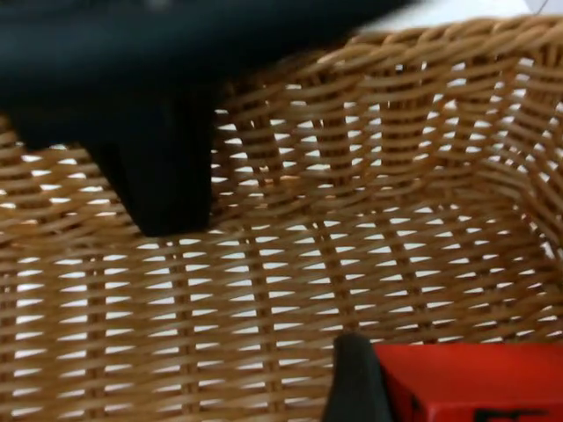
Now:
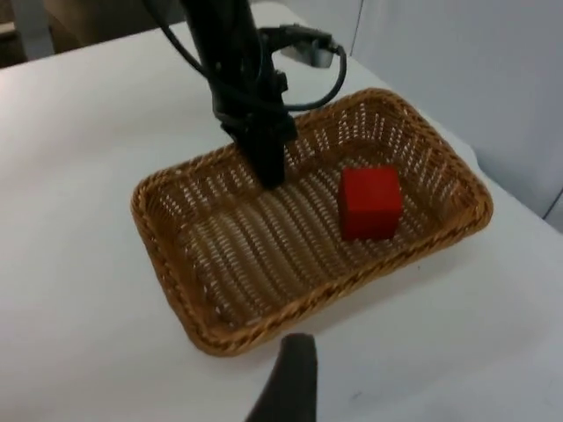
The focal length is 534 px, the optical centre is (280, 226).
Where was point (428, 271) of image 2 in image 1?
out of view
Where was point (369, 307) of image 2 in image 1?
out of view
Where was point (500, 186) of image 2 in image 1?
out of view
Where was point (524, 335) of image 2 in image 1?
out of view
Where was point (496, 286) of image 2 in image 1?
out of view
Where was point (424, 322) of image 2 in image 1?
out of view
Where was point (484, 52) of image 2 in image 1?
out of view
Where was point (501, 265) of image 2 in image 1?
out of view
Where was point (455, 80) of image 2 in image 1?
out of view
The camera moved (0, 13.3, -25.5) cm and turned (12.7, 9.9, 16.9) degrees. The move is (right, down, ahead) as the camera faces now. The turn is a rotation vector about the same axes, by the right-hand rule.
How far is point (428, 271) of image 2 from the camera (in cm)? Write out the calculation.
In image 1: out of view, so can't triangulate
Estimated depth ≈ 62.2 cm
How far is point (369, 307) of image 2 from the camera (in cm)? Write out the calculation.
In image 1: out of view, so can't triangulate
Estimated depth ≈ 57.8 cm
